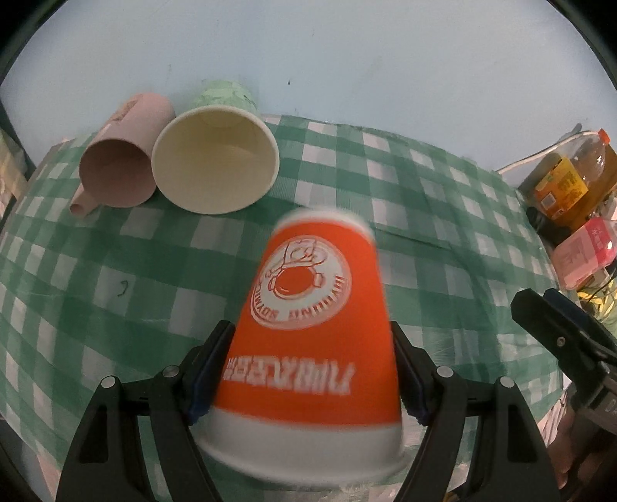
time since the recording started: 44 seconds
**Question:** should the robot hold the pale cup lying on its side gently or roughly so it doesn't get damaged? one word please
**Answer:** gently

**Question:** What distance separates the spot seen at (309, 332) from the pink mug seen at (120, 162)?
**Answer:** 21.9 centimeters.

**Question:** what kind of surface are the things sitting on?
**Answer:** they're on a table covered with a green and white checked cloth.

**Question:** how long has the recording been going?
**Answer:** 44 seconds

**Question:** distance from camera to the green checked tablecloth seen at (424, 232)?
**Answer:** 20.3 centimeters.

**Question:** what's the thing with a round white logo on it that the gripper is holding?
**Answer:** an orange and white container

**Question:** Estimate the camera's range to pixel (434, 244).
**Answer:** 19.9 centimeters.

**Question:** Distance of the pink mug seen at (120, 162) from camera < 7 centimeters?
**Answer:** No.

